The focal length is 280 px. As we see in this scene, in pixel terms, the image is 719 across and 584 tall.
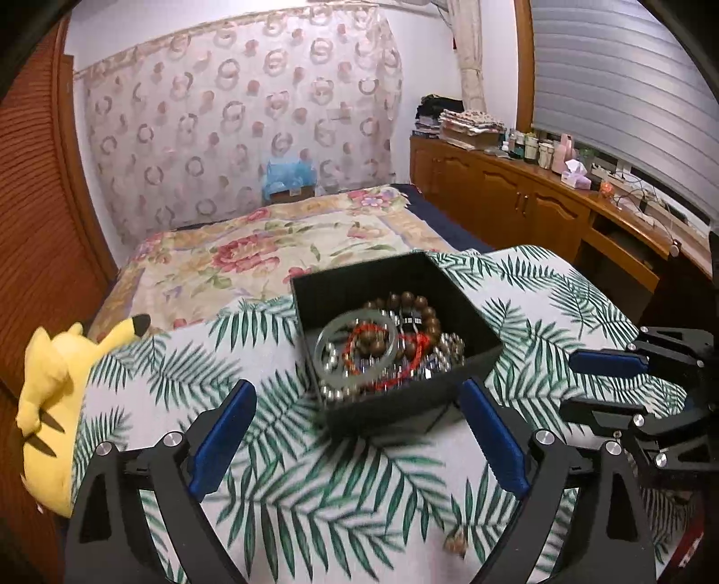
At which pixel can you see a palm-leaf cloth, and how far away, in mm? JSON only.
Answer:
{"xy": [315, 494], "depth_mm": 150}

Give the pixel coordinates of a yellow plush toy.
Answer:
(49, 404)

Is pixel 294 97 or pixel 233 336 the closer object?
pixel 233 336

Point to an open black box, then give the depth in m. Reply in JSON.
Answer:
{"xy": [395, 410], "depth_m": 0.171}

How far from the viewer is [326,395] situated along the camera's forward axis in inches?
7.79

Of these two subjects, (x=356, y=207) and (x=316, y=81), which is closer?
(x=356, y=207)

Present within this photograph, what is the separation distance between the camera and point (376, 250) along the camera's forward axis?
36.24 inches

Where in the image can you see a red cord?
(360,334)

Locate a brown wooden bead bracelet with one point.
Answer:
(420,303)

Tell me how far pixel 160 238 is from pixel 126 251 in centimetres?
101.6

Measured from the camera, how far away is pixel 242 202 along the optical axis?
1.766 metres

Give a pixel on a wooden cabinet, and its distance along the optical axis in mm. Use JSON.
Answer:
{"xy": [517, 197], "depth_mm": 1192}

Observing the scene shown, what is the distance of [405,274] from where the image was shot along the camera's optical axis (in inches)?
10.26

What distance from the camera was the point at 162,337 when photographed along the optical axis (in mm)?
254

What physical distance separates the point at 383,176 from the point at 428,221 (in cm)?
109.6

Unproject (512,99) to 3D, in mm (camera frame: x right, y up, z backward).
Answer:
(1040, 1394, -1261)

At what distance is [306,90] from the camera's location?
1435 mm

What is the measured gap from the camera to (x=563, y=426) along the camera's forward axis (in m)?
0.168

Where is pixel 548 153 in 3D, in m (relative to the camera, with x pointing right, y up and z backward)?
(1.068, 0.861, -1.111)

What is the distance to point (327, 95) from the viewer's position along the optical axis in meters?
1.491

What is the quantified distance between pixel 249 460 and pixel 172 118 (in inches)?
80.00

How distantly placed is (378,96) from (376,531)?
2.197m

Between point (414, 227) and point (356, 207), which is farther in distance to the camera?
point (356, 207)
